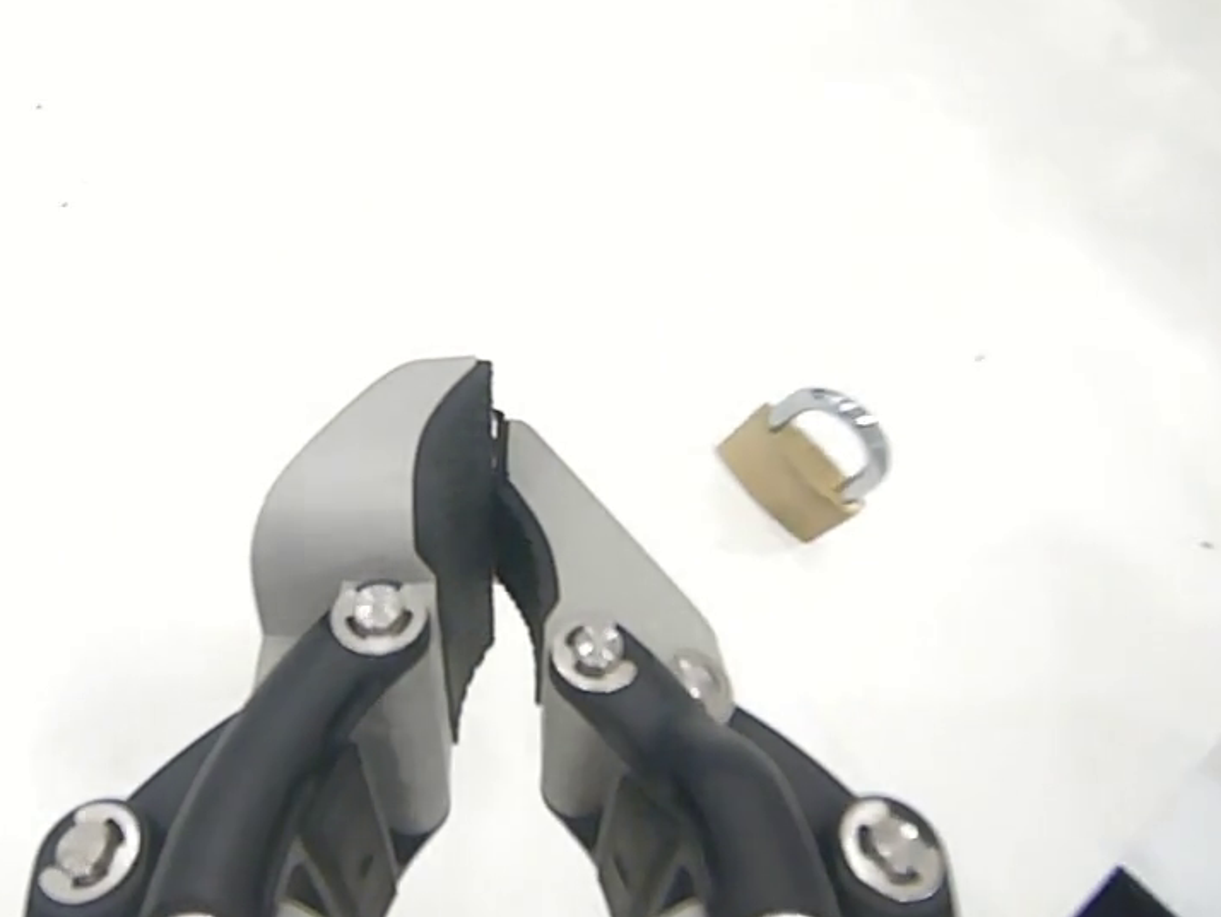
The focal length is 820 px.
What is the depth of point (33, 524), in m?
0.243
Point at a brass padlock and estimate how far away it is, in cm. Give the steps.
Location: (787, 474)
Edge pixels: (765, 406), (859, 505)
Size in pixels = √((859 - 765)² + (505 - 406)²) = 137 px
Actual size ≈ 4.2 cm
Distance = focal length · actual size / size in pixels = 820 · 4.2 / 137 = 25.1 cm
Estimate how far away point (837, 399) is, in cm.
23.6
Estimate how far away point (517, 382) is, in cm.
28.6
